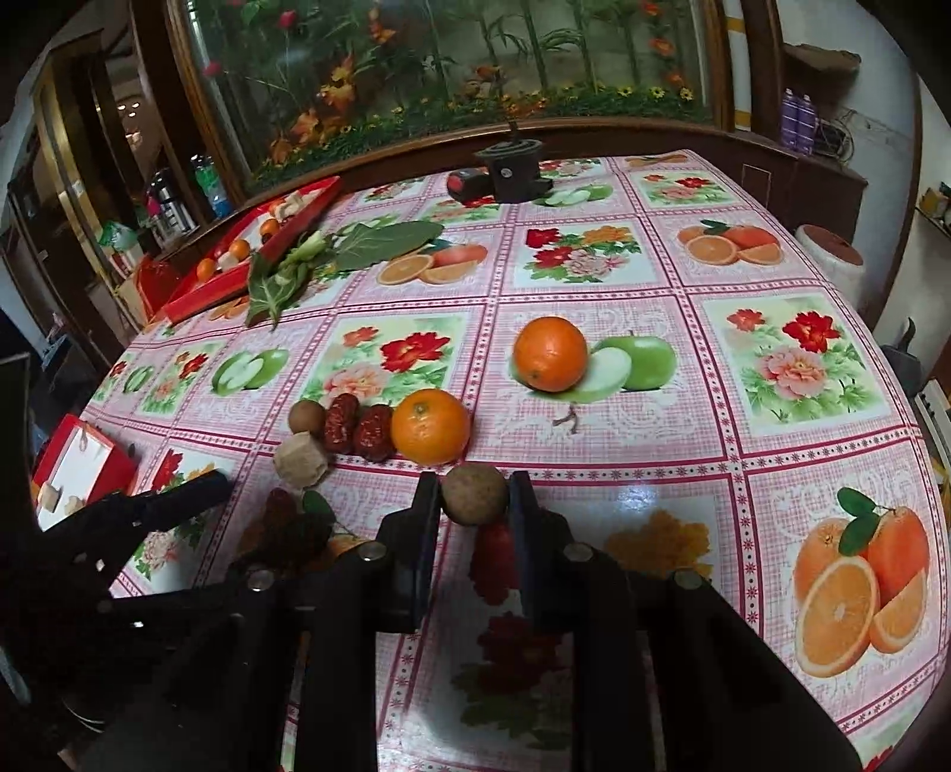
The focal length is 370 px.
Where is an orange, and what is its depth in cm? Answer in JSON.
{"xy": [550, 357], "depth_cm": 15.2}
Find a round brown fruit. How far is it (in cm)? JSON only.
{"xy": [474, 489], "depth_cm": 10.9}
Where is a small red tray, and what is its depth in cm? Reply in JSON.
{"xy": [189, 299], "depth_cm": 34.5}
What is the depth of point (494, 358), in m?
0.197
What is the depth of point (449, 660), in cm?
10.2
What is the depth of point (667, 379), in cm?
15.9
